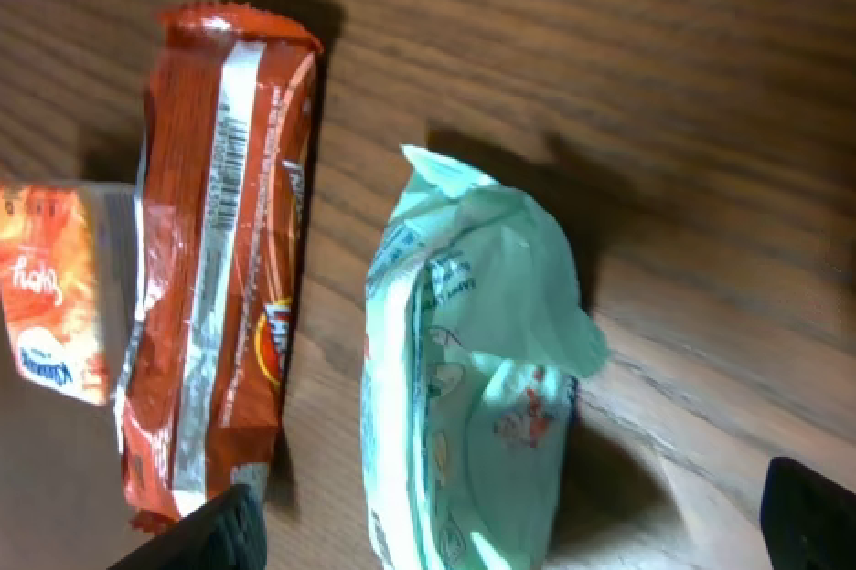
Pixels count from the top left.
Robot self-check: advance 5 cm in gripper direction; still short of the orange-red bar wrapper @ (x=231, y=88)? yes
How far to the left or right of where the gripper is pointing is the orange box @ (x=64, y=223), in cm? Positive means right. -13.8
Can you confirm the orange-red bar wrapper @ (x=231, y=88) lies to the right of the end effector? no
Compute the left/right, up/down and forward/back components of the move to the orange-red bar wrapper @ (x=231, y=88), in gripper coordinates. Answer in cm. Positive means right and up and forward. (-7.4, 5.8, 10.1)
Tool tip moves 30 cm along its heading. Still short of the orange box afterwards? no
